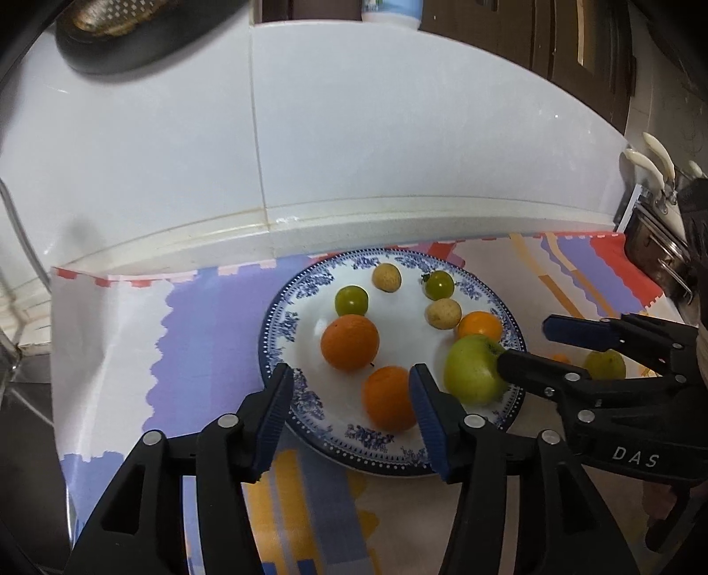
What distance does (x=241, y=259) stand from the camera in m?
0.262

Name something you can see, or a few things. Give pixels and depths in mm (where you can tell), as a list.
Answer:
- blue-patterned white plate [397, 317]: 229 mm
- larger orange [350, 342]: 173 mm
- dark colander [120, 27]
- ledge [354, 220]: 270 mm
- green apple [473, 369]: 148 mm

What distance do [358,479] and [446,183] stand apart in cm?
29.4

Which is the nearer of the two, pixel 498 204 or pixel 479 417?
pixel 479 417

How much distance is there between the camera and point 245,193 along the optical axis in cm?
23.2

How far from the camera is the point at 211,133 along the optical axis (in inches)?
7.12

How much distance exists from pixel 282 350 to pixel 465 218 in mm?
252

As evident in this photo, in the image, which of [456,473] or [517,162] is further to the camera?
[517,162]

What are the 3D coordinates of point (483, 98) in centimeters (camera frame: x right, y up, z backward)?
(13.9, 21.2, -20.2)

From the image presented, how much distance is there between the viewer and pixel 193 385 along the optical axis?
0.582ft

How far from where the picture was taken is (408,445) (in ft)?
0.480

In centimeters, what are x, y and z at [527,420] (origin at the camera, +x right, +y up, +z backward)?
(13.5, -9.1, -16.0)

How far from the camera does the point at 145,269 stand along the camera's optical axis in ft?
0.770

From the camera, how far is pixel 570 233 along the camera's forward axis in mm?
352

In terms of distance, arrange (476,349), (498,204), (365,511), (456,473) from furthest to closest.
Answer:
(498,204) > (476,349) > (365,511) > (456,473)

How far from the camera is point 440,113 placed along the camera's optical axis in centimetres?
21.1

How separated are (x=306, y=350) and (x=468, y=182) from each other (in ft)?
0.846

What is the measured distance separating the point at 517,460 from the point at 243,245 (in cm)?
27.2
